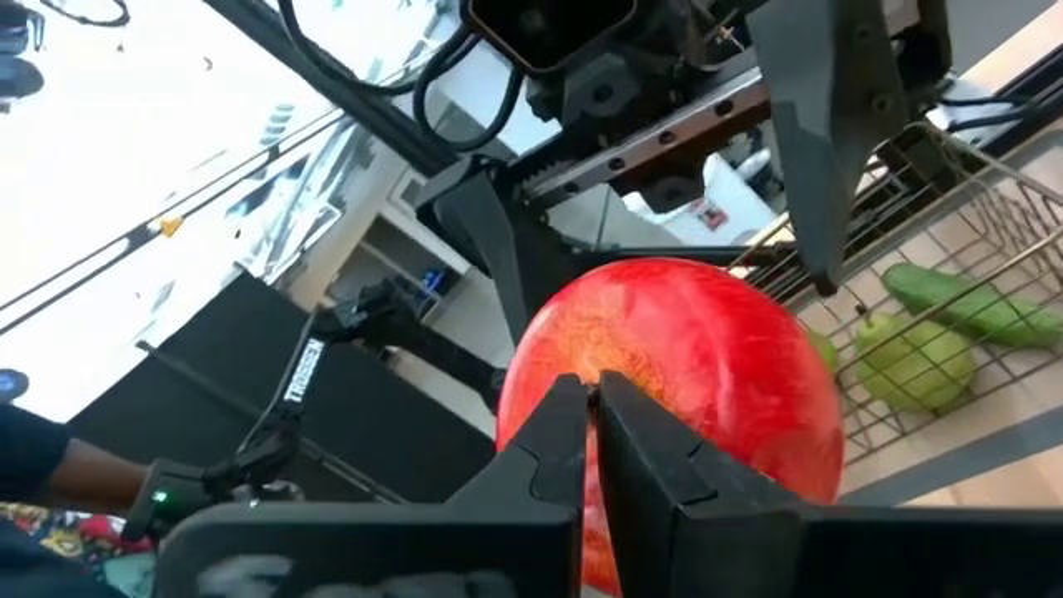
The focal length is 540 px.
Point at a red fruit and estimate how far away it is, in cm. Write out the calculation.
Pixel: (658, 318)
Endpoints: (521, 342), (835, 395)
Size in pixels = sqrt((835 - 521)^2 + (395 - 342)^2) = 318 px
True size ≈ 6.8 cm
Depth = focal length * true size / size in pixels = 540 * 6.8 / 318 = 11.5 cm
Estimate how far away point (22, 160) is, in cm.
230.4
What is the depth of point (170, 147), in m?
3.069
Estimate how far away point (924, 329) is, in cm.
41.4
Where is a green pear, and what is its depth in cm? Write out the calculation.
Pixel: (917, 372)
Endpoints: (911, 408), (918, 324)
Size in pixels = sqrt((918 - 911)^2 + (408 - 324)^2) = 84 px
True size ≈ 6.7 cm
Depth = focal length * true size / size in pixels = 540 * 6.7 / 84 = 43.1 cm
